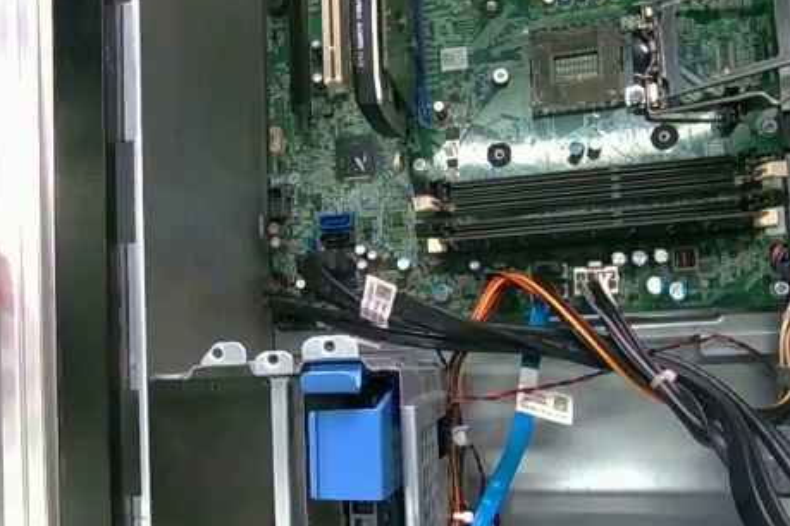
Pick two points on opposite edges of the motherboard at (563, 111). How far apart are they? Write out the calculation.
Real span ≈ 24.6 cm
Edges: (271, 111), (783, 111)
Span in pixels = 783 - 271 = 512 px
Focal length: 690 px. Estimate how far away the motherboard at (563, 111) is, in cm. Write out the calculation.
Distance = focal length * real span / span in pixels = 690 * 24.6 / 512 = 33.2 cm
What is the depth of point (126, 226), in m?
0.208
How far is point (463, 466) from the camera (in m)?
0.281
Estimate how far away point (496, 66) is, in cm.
33.5
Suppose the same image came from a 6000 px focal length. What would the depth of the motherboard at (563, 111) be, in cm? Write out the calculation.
Distance = focal length * real span / span in pixels = 6000 * 24.6 / 512 = 288.3 cm
